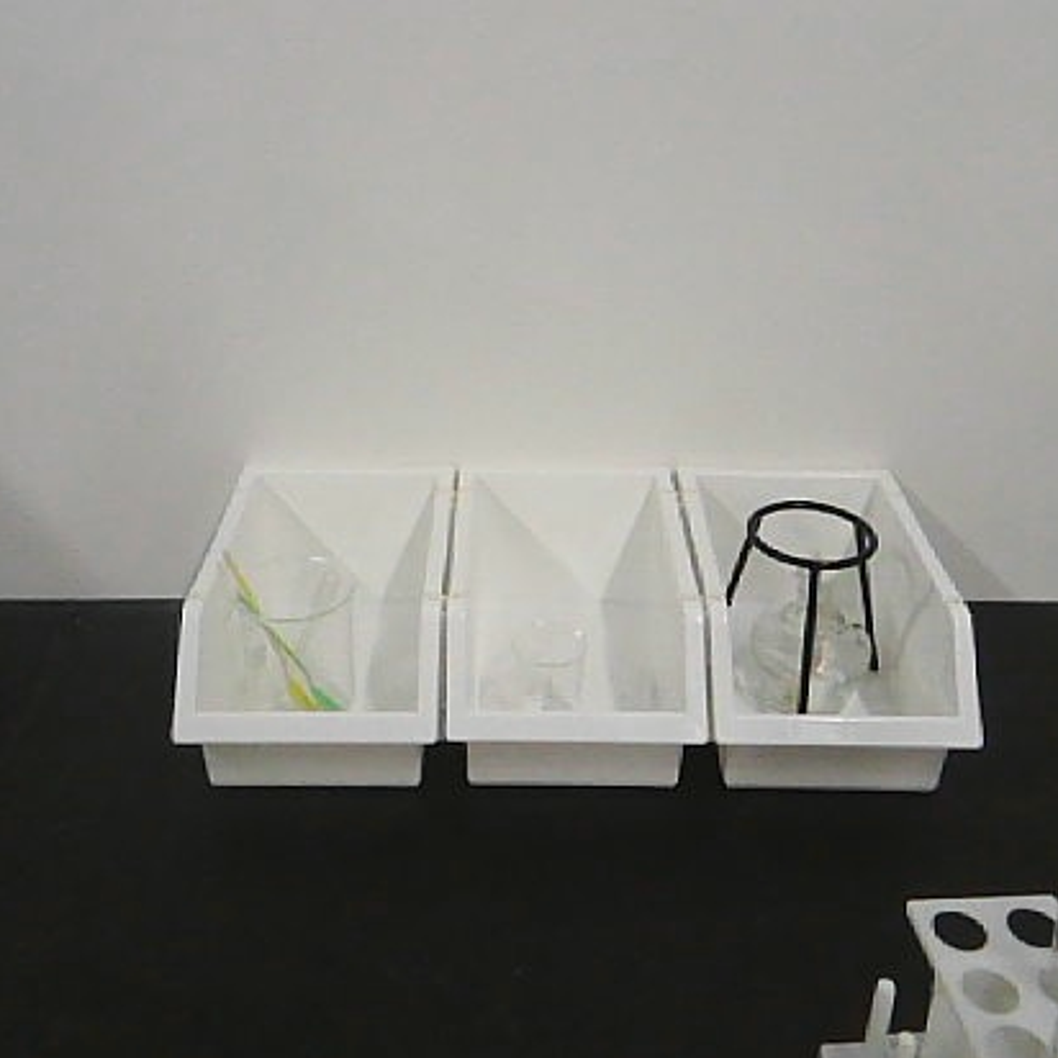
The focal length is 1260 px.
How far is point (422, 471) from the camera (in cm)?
91.8
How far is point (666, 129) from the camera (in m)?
0.823
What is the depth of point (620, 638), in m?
0.917
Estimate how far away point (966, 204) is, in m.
0.847
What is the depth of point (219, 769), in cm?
77.0
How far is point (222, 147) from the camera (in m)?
0.827
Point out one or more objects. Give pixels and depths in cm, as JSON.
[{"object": "small clear glass beaker", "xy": [545, 653], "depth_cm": 88.5}, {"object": "black wire tripod stand", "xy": [810, 535], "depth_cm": 92.0}, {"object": "yellow green plastic dropper", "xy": [304, 684], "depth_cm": 84.0}, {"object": "clear glass flask", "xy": [774, 609], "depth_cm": 94.7}]
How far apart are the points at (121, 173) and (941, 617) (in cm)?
59.8
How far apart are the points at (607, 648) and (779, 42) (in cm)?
42.6
